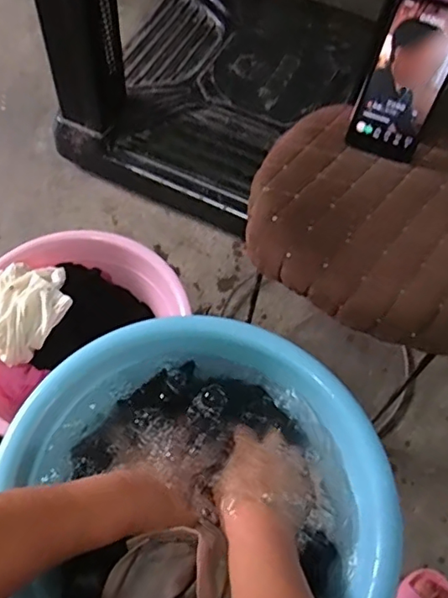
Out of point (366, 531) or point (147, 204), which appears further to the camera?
point (147, 204)

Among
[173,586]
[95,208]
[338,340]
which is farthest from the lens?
[95,208]

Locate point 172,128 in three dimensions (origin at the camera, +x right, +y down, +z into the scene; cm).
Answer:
(-10.4, -34.4, 110.1)

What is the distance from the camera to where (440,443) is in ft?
3.098

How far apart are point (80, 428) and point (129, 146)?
69.2 cm

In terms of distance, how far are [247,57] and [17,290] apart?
27.97 inches

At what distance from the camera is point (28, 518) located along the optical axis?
37.4 centimetres

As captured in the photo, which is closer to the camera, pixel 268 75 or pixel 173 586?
pixel 173 586

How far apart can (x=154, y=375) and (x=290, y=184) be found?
25.6 centimetres

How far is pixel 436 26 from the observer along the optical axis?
0.524m

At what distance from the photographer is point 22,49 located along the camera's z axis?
131.4 centimetres

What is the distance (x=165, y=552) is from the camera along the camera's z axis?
0.487 meters

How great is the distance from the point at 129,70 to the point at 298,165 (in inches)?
28.34

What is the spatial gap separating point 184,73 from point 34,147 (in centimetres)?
35.7

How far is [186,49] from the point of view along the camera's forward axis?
121.0cm

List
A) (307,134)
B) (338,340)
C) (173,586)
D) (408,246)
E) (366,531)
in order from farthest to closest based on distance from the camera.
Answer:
(338,340) → (307,134) → (408,246) → (366,531) → (173,586)

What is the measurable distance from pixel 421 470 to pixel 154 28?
107.3 centimetres

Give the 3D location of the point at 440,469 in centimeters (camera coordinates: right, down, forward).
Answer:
(35.9, 28.2, 93.0)

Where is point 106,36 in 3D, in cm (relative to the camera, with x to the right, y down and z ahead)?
(-19.4, -43.1, 89.4)

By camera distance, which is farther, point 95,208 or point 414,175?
point 95,208

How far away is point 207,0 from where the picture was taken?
123.6cm

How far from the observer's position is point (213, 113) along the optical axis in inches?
43.59

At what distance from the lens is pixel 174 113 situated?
43.36 inches
